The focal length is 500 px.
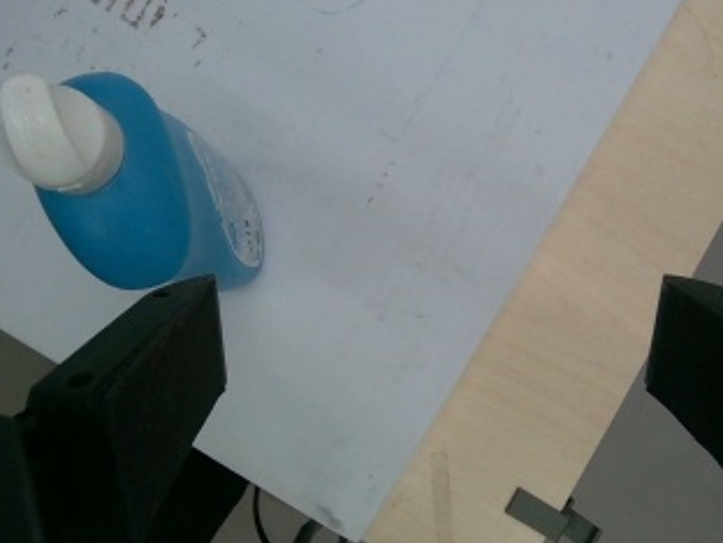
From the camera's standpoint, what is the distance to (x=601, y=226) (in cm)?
36.4

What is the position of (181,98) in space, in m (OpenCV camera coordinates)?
(-0.125, -0.120, 0.355)

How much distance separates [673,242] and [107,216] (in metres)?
0.371

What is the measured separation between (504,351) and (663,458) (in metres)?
0.972

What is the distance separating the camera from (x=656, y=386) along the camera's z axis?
0.094 meters

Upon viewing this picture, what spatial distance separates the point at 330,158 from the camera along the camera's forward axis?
0.354m

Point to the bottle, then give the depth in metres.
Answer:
(147, 200), 0.187 metres

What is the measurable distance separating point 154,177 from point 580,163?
0.290m

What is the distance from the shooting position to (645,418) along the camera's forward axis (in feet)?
3.519

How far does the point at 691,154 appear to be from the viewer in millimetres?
366

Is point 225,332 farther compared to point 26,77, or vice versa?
point 225,332

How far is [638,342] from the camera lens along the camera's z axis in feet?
1.183

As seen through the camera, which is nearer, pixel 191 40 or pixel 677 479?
pixel 191 40

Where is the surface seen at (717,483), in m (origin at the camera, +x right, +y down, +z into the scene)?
(0.789, 0.471, 1.068)

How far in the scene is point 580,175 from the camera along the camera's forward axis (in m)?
0.366

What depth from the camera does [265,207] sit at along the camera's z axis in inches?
13.91

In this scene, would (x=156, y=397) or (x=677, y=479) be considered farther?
(x=677, y=479)

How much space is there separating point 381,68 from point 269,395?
24.2 centimetres
